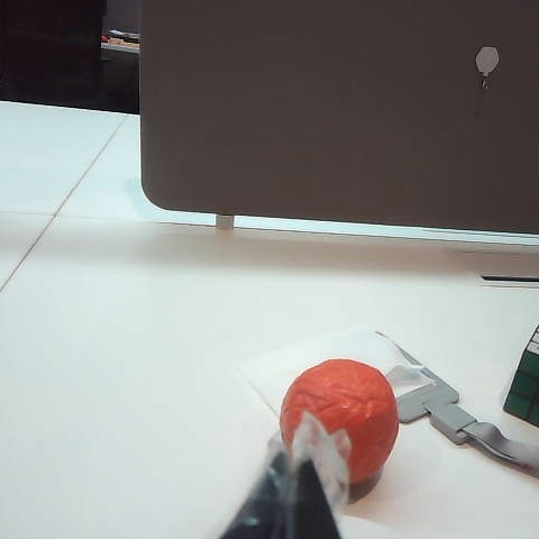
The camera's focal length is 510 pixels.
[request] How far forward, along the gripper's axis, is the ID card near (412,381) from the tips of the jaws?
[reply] About 25.6cm
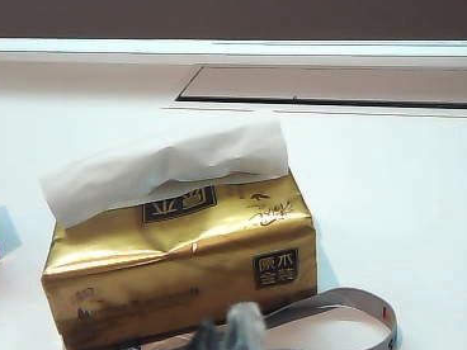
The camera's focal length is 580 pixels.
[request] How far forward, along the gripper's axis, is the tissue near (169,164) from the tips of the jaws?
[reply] About 18.2cm
